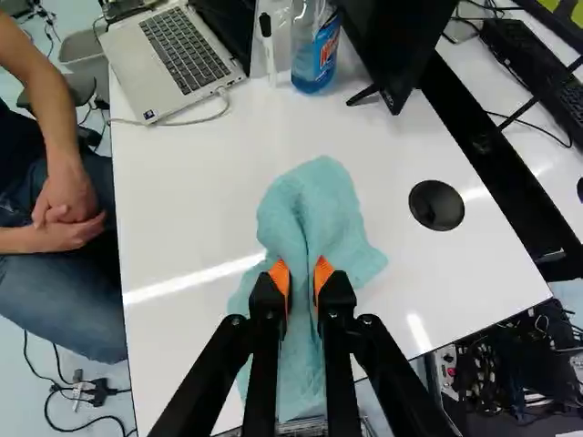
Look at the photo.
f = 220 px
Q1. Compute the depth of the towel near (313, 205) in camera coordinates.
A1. 16.2 centimeters.

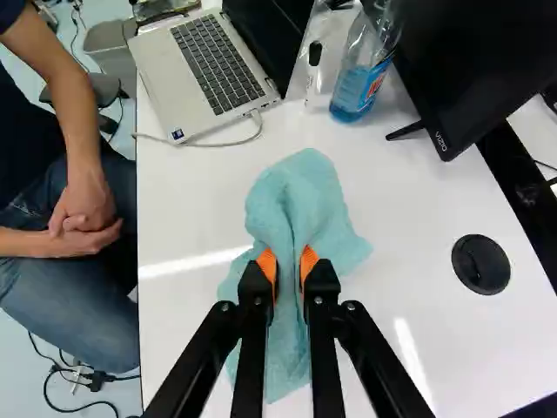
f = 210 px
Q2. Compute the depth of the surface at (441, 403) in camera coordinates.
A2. 25.3 centimeters.

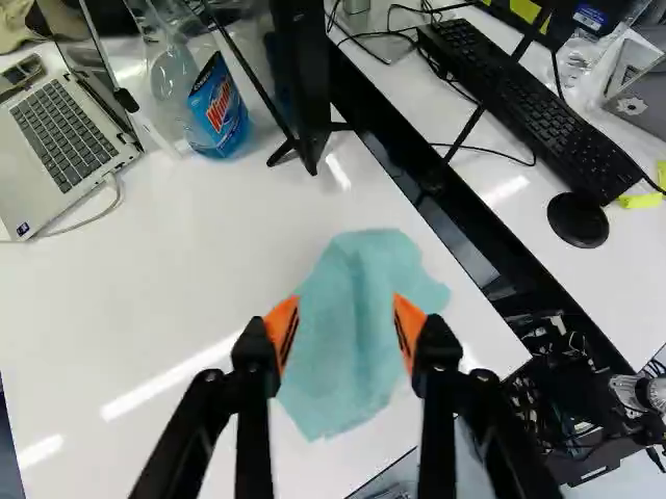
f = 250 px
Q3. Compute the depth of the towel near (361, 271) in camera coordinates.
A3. 31.7 centimeters.

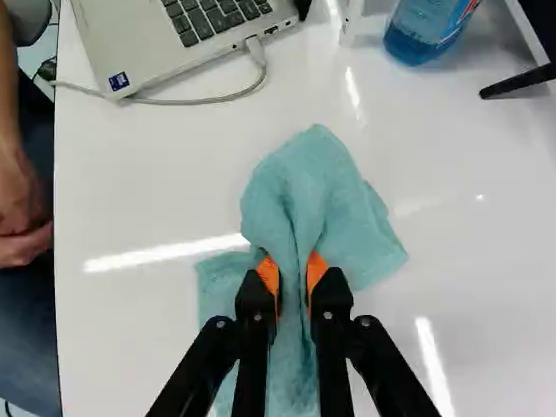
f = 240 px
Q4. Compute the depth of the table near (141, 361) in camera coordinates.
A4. 19.8 centimeters.

